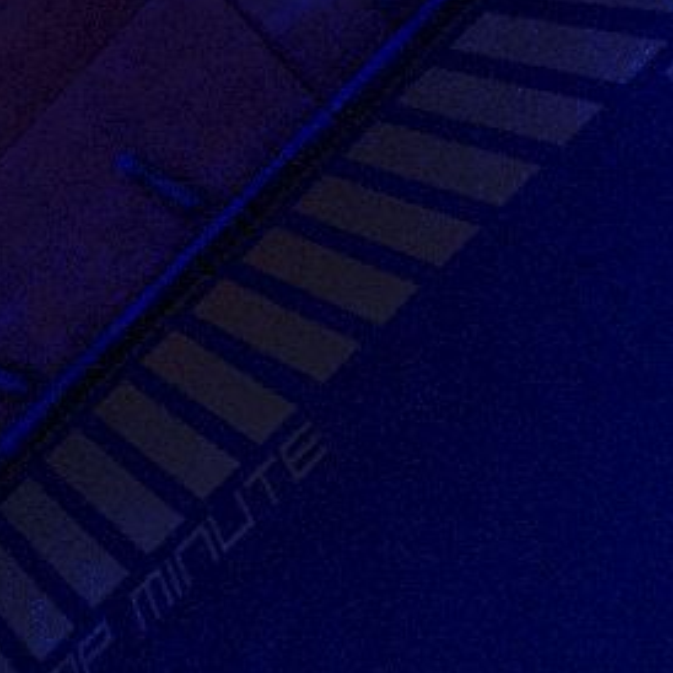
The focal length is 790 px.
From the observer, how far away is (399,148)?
7312mm

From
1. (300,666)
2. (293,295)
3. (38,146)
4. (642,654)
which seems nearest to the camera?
(642,654)

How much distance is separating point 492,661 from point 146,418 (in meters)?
4.12

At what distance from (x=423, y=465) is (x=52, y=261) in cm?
539

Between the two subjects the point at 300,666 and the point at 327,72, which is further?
the point at 327,72

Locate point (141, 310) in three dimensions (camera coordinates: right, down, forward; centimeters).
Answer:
(-195, -32, 834)

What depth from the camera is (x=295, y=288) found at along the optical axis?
7.53 meters

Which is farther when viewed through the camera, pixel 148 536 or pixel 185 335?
pixel 185 335

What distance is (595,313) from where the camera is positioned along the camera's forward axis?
5796 mm

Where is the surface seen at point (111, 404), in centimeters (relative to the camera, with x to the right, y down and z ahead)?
(-223, 63, 846)

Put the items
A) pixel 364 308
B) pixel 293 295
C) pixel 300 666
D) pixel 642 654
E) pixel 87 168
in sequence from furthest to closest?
1. pixel 87 168
2. pixel 293 295
3. pixel 364 308
4. pixel 300 666
5. pixel 642 654

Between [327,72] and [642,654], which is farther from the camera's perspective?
[327,72]

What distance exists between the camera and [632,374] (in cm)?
552

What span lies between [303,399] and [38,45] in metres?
7.37

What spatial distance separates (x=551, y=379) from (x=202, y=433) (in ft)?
11.2

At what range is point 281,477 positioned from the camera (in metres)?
7.01

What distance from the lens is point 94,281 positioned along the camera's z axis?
8.90 m

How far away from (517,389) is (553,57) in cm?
300

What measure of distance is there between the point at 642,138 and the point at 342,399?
3305 mm

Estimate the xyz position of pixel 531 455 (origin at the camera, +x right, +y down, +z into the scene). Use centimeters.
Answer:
(146, 85, 579)

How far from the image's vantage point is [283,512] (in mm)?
6895

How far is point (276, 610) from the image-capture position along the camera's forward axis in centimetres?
667

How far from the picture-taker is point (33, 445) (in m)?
8.94
